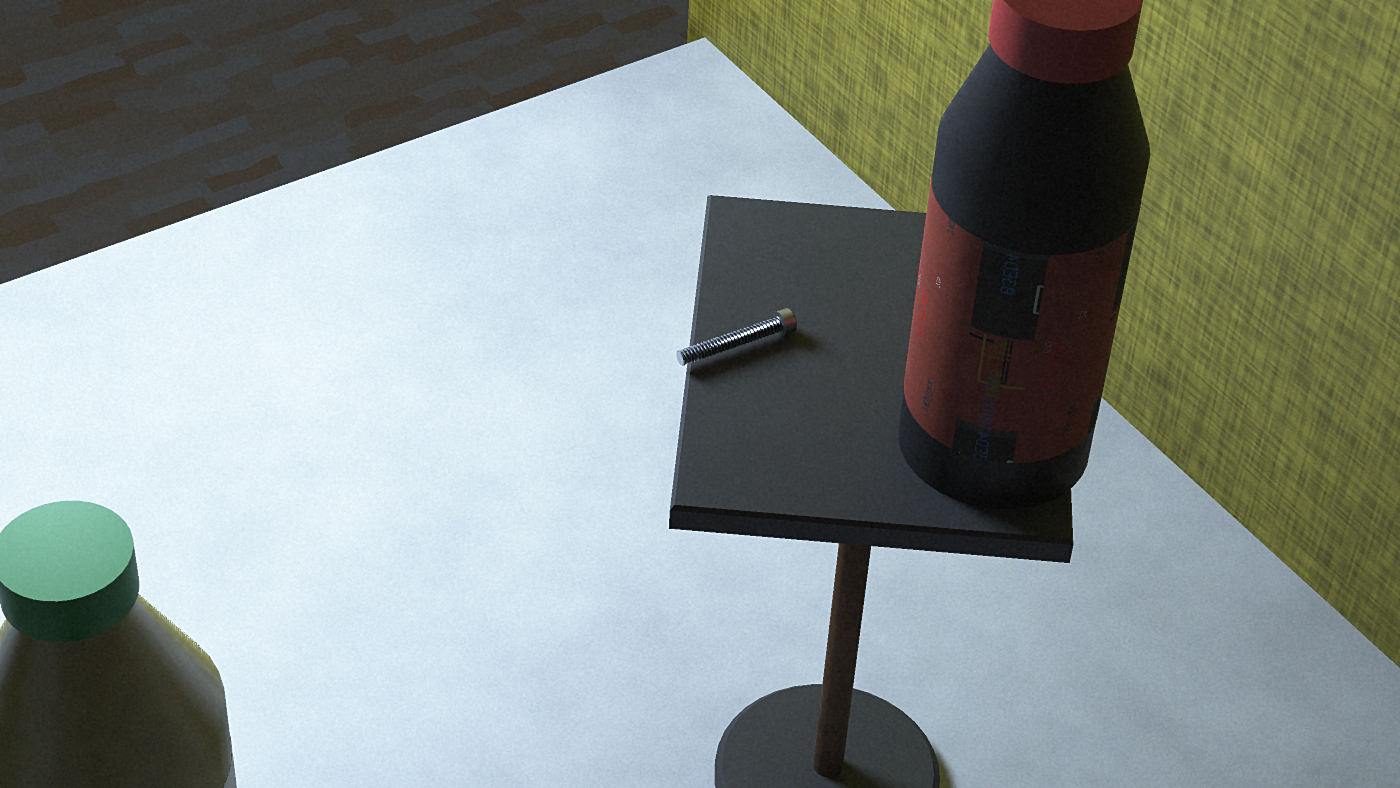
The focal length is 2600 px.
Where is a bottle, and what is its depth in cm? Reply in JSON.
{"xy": [1025, 255], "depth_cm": 54.6}
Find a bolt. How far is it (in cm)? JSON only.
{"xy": [740, 337], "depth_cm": 63.0}
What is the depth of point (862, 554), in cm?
67.7
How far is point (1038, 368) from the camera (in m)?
0.57
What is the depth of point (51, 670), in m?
0.56
